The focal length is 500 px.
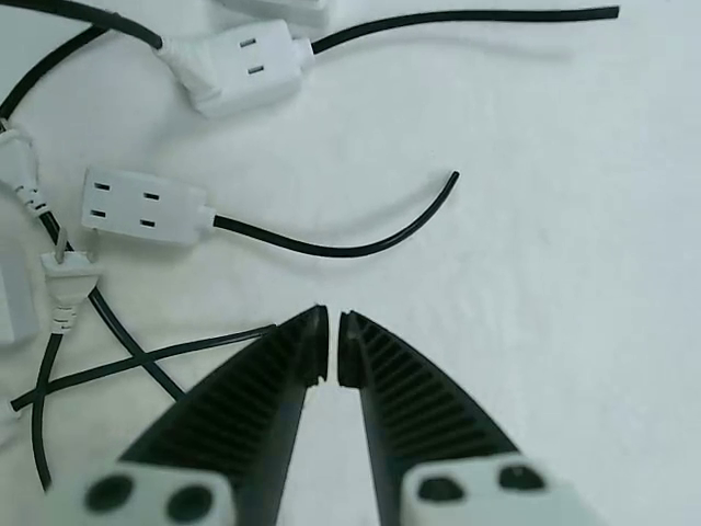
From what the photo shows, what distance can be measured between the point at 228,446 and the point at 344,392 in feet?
0.516

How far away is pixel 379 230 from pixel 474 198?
46mm

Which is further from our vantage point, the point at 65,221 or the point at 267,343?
the point at 65,221

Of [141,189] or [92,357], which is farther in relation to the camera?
[92,357]

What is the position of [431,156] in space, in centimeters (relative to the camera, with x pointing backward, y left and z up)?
(-22.8, -4.0, 4.6)

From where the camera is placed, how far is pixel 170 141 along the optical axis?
0.234m

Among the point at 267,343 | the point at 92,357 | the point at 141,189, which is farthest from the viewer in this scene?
the point at 92,357

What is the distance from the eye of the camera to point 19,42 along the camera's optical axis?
0.764 feet

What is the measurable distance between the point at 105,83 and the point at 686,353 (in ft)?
0.969

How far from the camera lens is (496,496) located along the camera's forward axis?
73 mm

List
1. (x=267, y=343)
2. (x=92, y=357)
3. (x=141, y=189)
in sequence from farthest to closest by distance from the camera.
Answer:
1. (x=92, y=357)
2. (x=141, y=189)
3. (x=267, y=343)

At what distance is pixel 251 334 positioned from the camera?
9.29 inches

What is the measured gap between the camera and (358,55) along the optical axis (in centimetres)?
22.7

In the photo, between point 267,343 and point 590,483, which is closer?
point 267,343

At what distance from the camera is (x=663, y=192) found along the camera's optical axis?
224mm

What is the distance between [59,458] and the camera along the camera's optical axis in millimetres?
247

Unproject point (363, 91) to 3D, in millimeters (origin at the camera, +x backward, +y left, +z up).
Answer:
(-228, -9, 75)

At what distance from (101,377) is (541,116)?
24.0cm

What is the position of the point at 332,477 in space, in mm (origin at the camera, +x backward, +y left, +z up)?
(-241, 6, -107)

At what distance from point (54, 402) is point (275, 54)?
7.73 inches

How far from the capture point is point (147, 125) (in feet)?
0.766

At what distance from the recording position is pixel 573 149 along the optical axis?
0.738 ft
